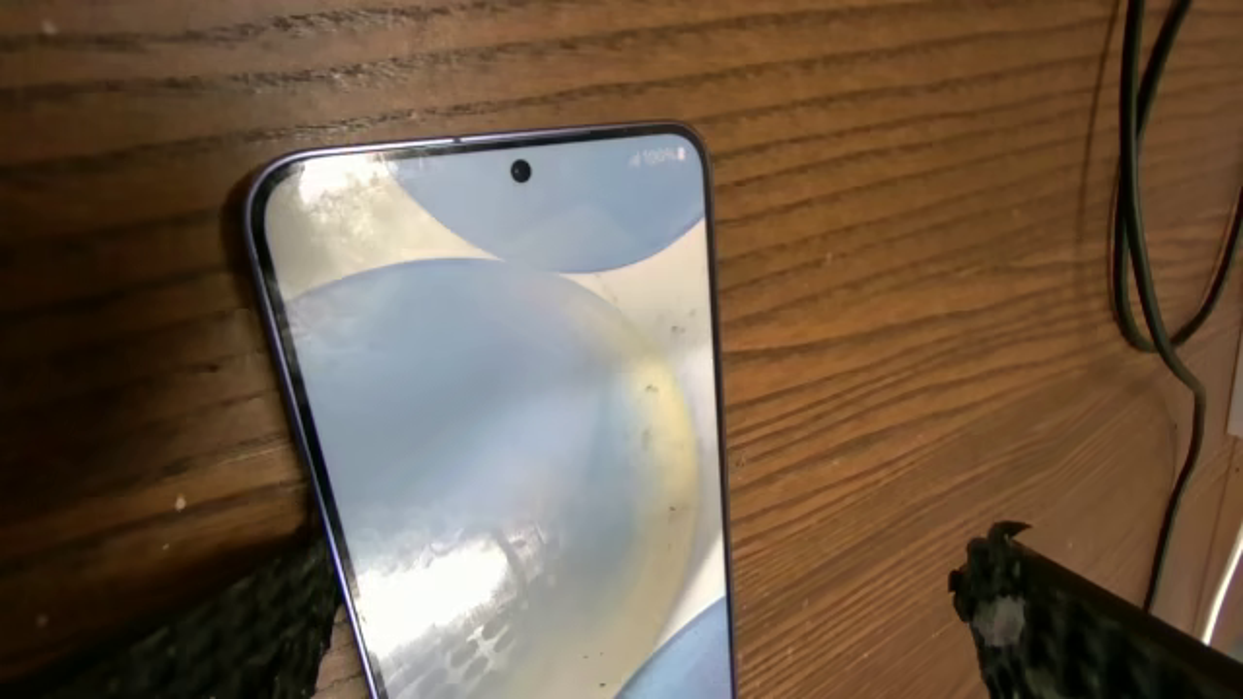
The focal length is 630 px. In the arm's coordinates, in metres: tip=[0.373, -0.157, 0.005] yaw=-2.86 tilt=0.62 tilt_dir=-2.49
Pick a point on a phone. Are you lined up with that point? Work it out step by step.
Phone: pixel (486, 263)
Where the gripper would land if lowered straight down: (551, 514)
Offset right in the image ≈ -0.011 m
Offset up in the image ≈ 0.046 m
Image right, in the arm's axes = (cos(yaw), sin(yaw)) = (cos(-2.86), sin(-2.86)) = (-0.961, -0.278)
Image up, in the arm's axes = (-sin(yaw), cos(yaw)) = (0.278, -0.961)
Move = offset right × image right + offset up × image up = -0.011 × (-0.961, -0.278) + 0.046 × (0.278, -0.961) = (0.023, -0.041) m
Target = tip + move = (0.373, -0.157) + (0.023, -0.041) = (0.396, -0.198) m
Length of the move = √(0.023² + (-0.041)²) = 0.047 m
Lined up (within 0.02 m)? 0.047 ≥ 0.02, so no
